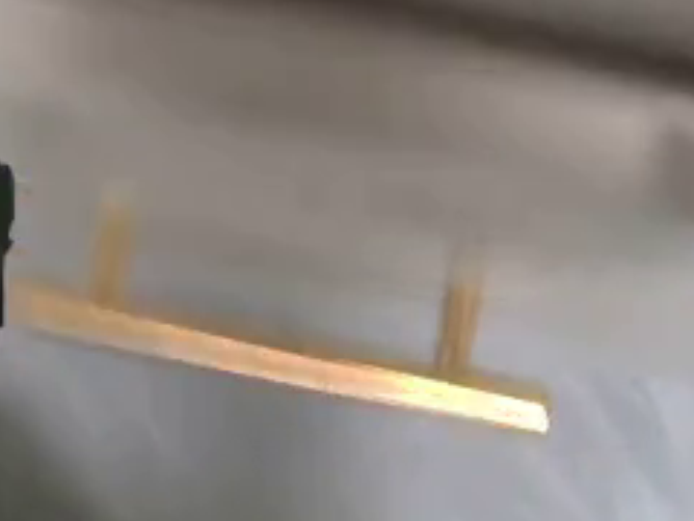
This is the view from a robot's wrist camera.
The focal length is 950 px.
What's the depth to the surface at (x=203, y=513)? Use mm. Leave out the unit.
651
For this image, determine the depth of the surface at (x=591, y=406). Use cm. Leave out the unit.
69.6
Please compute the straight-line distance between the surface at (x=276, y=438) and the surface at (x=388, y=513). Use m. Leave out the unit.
0.092
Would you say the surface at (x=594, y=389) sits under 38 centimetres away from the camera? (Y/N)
N
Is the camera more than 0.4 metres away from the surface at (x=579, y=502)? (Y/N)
Y
